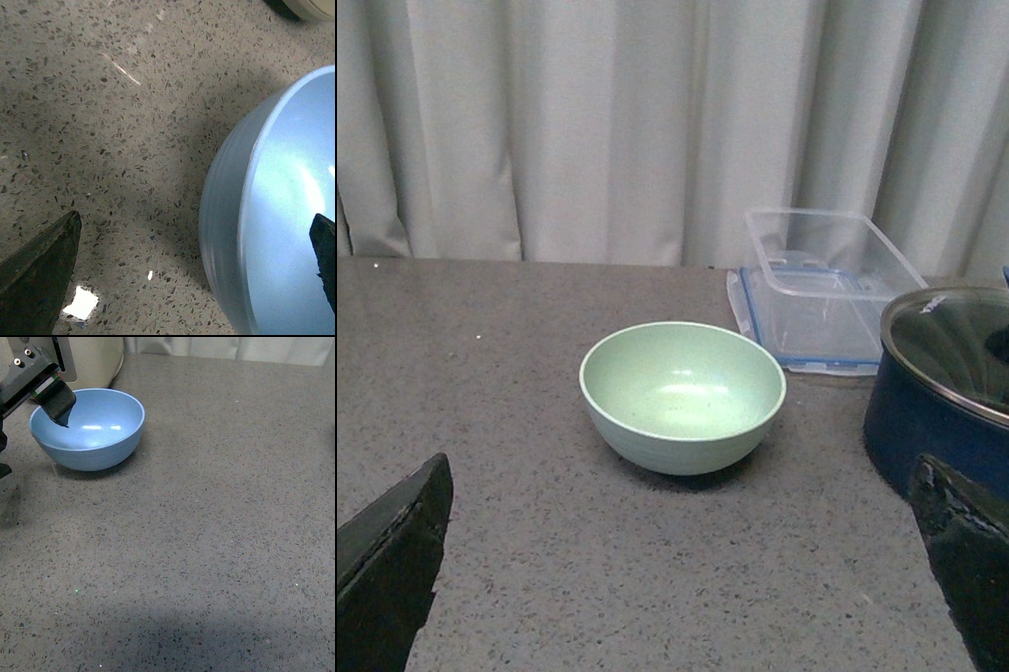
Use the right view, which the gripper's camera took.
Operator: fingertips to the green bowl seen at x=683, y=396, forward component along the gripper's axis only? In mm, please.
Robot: 272 millimetres
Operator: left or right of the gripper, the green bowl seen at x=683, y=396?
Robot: right
